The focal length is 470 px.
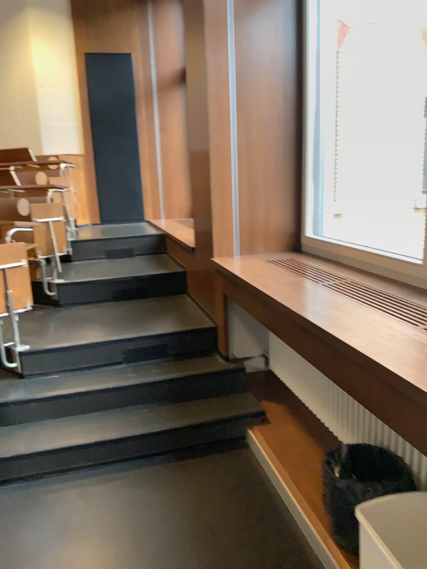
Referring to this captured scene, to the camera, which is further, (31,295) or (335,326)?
(31,295)

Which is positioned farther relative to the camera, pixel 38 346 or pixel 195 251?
pixel 195 251

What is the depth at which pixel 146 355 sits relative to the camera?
124 inches

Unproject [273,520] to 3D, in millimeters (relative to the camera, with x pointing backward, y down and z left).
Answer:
(-2104, 1075, -271)

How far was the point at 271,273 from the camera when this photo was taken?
260cm

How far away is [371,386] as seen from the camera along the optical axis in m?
1.44

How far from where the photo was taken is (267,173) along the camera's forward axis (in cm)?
309

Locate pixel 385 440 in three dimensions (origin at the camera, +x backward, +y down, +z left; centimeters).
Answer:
(-202, 69, -73)

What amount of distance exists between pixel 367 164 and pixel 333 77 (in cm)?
60

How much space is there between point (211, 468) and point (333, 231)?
1.75 metres

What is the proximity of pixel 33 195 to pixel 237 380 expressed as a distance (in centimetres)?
243

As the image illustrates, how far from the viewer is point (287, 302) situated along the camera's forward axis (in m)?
2.07

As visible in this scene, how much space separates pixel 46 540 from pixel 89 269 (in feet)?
8.24

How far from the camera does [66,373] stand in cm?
295

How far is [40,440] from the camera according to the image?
98.7 inches

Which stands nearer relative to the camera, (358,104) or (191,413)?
(191,413)

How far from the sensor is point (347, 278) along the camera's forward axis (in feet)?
7.95

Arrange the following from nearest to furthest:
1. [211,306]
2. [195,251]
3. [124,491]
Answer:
[124,491]
[211,306]
[195,251]

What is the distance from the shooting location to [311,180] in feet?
10.3

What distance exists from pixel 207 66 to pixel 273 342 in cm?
191

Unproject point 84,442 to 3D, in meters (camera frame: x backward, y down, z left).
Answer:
(-2.49, 0.86, 0.67)

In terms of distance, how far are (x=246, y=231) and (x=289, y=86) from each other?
3.12ft

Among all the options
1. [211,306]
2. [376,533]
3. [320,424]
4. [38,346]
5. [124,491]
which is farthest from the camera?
[211,306]
